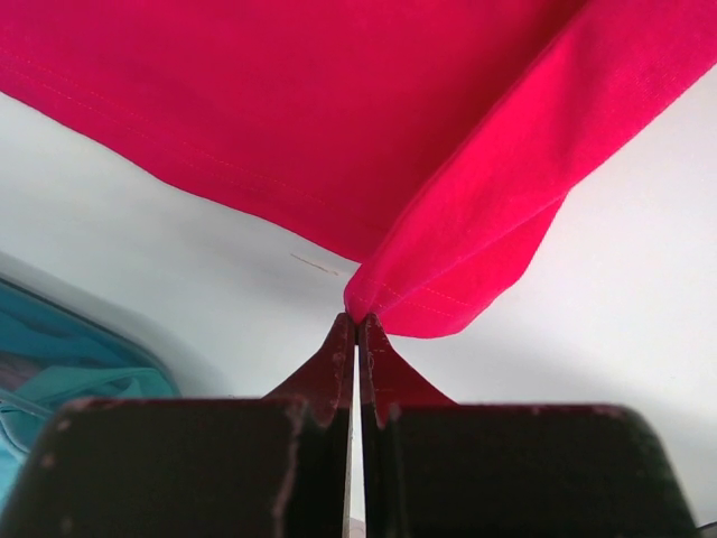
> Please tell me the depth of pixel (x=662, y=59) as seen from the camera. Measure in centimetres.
12.8 centimetres.
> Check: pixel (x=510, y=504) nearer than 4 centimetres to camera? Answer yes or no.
Yes.
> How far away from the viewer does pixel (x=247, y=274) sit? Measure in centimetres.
23.2 centimetres.
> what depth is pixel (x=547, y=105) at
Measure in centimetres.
13.7 centimetres.
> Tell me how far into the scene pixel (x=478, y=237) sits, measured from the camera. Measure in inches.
6.0 inches.
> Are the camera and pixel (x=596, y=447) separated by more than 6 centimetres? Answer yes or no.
No.
